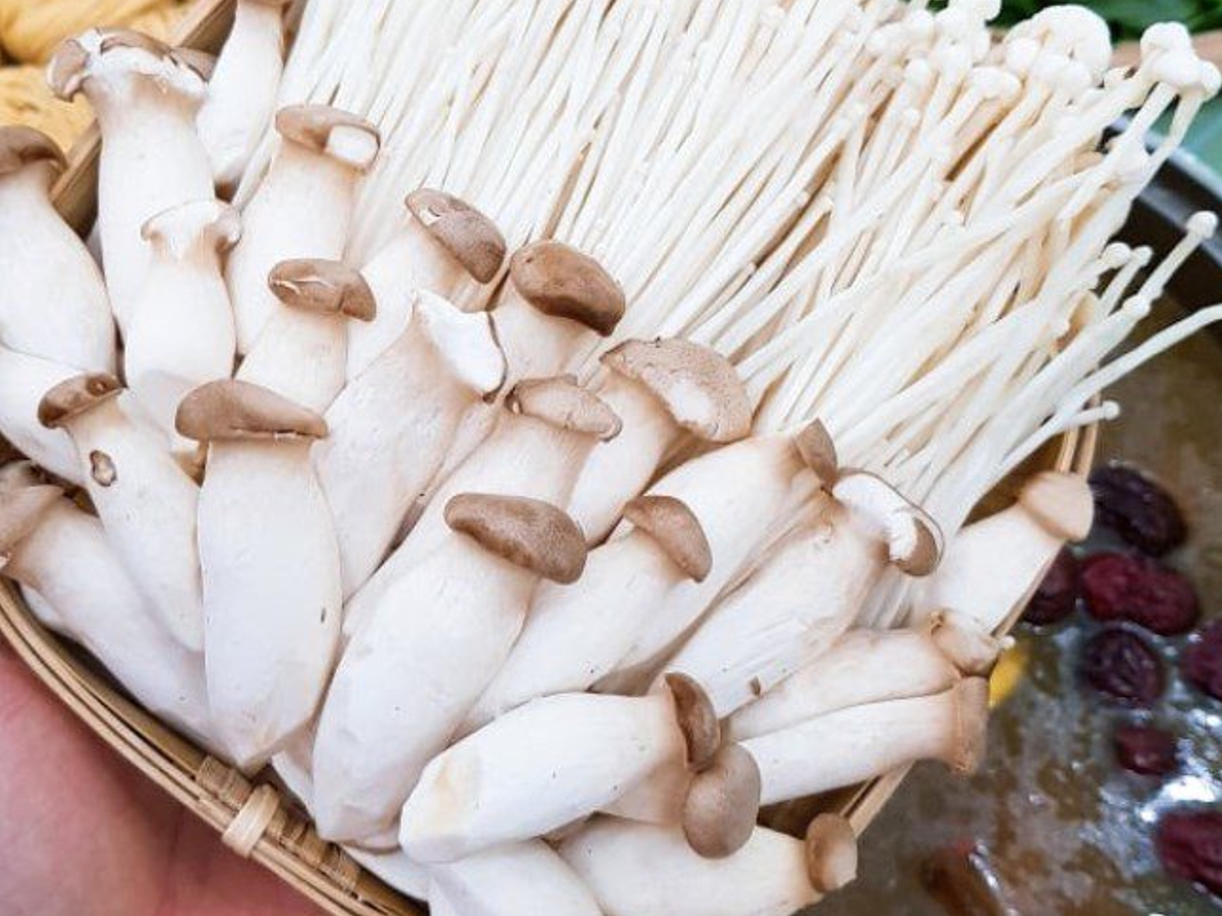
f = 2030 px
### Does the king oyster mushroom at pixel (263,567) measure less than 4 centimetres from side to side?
yes

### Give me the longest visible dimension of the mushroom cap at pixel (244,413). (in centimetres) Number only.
2.6

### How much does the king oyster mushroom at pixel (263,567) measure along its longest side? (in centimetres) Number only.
6.6

